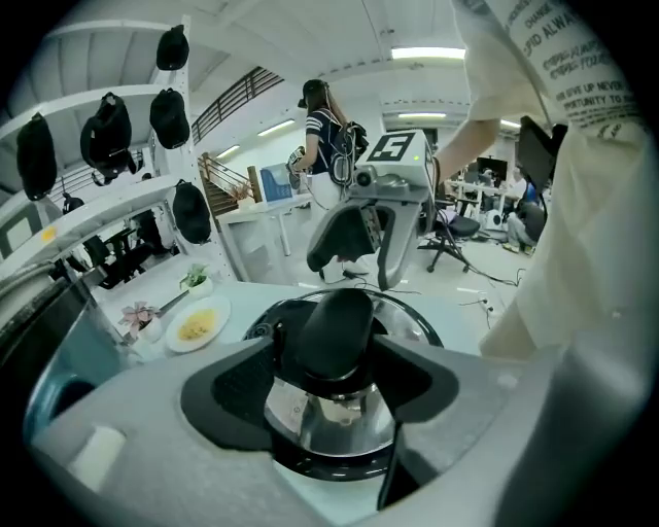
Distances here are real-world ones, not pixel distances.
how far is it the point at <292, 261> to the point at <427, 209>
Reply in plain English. Straight line: 186.4 cm.
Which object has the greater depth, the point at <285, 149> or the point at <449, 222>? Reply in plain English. The point at <285, 149>, by depth.
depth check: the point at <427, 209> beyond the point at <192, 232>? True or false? False.
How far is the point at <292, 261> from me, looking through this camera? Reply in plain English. Depth: 193.8 cm.
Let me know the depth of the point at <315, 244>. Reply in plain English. That's 16.6 cm.
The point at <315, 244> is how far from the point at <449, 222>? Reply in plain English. Approximately 148.0 cm.
